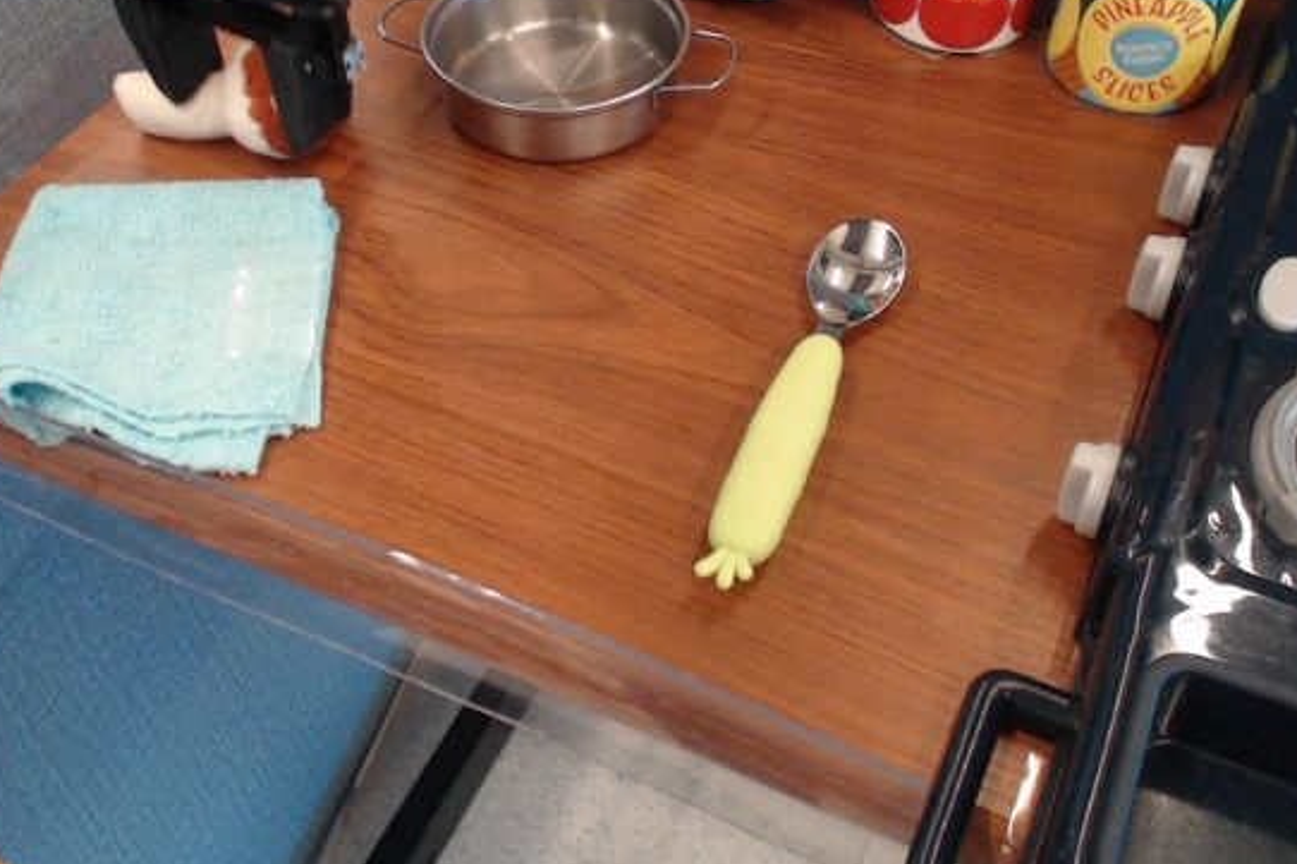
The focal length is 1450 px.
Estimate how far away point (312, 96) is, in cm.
48.3
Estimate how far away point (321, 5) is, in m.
0.46
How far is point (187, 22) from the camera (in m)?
0.52
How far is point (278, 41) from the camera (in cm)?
47.2
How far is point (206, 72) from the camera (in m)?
0.53
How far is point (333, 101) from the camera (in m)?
0.51
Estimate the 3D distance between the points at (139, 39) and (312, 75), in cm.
7.4
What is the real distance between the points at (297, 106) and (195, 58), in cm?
6.5
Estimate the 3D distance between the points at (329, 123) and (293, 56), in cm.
4.7
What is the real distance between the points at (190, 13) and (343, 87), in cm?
5.6
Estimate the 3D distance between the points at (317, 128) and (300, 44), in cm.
3.6
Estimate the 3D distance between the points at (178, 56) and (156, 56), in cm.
1.0
